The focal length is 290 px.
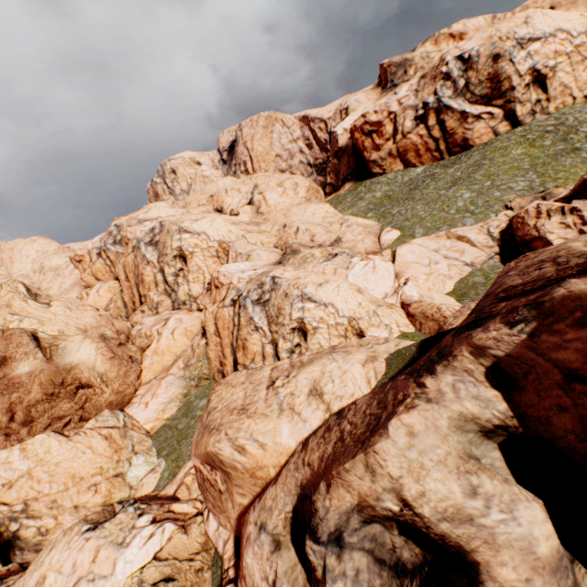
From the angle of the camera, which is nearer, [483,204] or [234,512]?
[234,512]

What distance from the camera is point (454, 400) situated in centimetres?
317

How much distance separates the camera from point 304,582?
359cm

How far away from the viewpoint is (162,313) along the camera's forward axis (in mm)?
39281

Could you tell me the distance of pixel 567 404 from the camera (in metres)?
2.66

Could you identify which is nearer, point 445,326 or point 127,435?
point 445,326

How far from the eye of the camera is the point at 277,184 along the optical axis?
181 feet

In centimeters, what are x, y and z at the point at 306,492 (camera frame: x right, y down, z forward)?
(18, 274, 403)

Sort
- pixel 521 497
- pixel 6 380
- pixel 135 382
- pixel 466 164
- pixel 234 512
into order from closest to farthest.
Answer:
pixel 521 497 → pixel 234 512 → pixel 6 380 → pixel 135 382 → pixel 466 164

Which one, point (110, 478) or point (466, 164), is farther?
point (466, 164)

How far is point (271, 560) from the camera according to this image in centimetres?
391

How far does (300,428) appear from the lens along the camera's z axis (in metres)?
5.42

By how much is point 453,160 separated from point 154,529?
53351 mm

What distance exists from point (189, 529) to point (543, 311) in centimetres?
863

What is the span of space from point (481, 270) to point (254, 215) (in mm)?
41053

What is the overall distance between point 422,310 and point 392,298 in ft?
11.3

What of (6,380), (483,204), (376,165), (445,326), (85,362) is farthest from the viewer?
(376,165)

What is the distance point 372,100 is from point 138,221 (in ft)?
188

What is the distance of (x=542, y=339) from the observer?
279 centimetres

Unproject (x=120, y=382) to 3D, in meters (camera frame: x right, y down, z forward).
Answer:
(-15.07, 7.79, 25.58)

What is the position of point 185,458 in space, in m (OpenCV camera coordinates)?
(-7.26, 11.10, 19.78)

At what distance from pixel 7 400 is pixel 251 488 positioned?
21.3 metres

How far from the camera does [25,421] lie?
61.2ft
